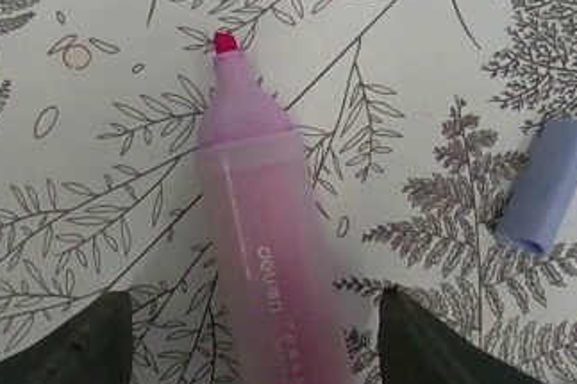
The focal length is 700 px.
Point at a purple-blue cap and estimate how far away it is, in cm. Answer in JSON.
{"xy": [543, 186], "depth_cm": 15.9}
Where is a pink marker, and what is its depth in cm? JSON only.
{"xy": [274, 267], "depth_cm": 14.7}
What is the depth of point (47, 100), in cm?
15.8
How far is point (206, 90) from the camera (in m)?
0.162
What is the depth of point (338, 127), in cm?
16.3
